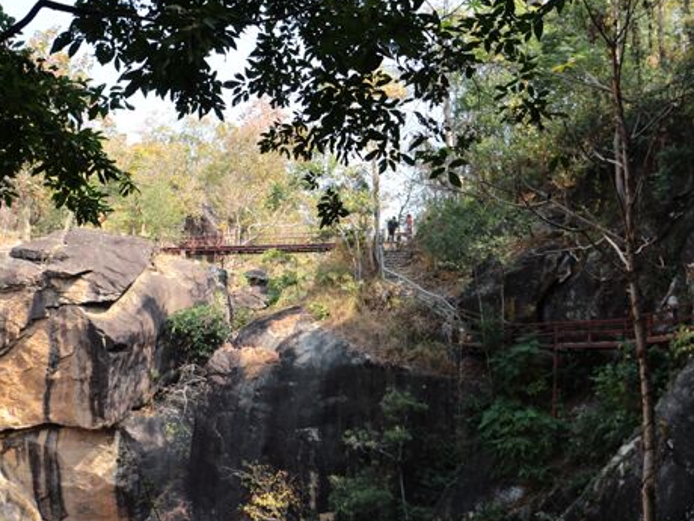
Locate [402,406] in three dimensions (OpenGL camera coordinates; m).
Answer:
(0.94, -2.50, -12.75)

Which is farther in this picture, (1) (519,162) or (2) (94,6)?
(1) (519,162)

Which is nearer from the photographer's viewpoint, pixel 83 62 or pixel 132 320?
pixel 132 320

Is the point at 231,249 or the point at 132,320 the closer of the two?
the point at 132,320

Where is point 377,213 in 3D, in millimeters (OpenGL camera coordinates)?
(662, 1003, -15999)

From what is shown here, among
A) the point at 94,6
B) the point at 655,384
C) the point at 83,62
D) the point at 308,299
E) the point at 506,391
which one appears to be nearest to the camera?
the point at 94,6

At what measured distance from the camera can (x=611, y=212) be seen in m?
13.3

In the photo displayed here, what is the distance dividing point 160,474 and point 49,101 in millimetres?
15323

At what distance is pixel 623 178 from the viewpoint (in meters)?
5.89

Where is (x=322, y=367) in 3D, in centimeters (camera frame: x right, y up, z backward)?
(-48, -208, -1447)

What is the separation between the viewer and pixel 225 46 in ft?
9.03

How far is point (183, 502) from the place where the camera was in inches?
582

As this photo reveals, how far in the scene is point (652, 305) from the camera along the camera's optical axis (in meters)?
11.9

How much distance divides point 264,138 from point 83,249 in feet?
51.9

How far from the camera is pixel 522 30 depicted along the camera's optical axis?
3.33 m

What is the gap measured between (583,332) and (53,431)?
12.7 metres

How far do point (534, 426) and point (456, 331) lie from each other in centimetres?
327

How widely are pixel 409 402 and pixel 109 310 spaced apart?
30.2 feet

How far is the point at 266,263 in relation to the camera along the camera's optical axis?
27207 mm

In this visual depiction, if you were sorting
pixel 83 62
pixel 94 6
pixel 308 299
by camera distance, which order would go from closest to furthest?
pixel 94 6 < pixel 308 299 < pixel 83 62

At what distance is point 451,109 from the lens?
14298 millimetres

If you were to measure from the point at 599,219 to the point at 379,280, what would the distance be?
4.56 m

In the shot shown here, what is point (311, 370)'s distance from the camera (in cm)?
1454
